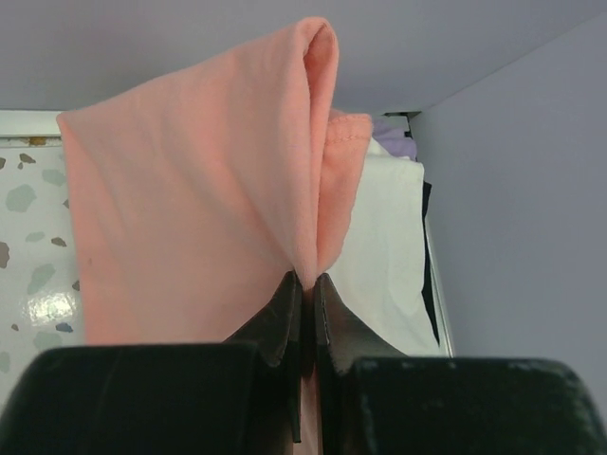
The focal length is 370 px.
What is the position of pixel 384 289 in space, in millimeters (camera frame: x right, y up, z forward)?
(67, -51, 342)

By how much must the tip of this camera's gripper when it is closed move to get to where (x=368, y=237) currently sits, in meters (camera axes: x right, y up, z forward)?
(0.054, 0.014, 0.191)

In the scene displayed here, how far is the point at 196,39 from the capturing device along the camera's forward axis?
23.6 cm

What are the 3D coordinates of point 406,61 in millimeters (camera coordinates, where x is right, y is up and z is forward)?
(87, 157, 338)

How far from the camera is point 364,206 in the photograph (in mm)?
344

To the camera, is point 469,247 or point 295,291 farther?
point 469,247

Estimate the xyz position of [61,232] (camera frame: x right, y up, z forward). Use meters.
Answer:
(-0.187, 0.001, 0.277)

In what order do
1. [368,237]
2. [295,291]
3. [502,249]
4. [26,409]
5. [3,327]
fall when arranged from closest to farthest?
1. [26,409]
2. [295,291]
3. [3,327]
4. [368,237]
5. [502,249]

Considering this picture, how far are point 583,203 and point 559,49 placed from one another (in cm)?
15.3

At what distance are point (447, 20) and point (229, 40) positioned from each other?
0.164 meters

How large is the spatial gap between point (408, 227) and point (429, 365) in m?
0.354

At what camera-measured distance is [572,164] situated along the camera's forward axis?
364 millimetres

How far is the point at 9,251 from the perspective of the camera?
0.259 meters

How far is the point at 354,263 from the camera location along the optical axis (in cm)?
32.6

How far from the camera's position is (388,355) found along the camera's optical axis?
0.033 meters

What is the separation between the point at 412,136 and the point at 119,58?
0.394 metres

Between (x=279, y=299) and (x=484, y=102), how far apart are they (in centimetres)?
42.6

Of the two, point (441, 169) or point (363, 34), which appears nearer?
point (363, 34)

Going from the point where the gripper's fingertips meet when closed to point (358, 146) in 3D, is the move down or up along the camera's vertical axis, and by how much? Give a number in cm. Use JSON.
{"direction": "up", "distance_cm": 4.8}

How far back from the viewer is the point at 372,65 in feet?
1.092

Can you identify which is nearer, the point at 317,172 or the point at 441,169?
the point at 317,172

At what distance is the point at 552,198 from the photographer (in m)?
0.383

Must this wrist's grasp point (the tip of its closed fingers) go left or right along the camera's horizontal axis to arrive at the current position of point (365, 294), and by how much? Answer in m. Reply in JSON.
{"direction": "right", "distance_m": 0.049}

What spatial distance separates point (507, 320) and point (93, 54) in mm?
475

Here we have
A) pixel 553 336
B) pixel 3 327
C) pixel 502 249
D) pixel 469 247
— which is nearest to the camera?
pixel 3 327

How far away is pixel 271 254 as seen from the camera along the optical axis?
0.485 feet

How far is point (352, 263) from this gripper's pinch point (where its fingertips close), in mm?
179
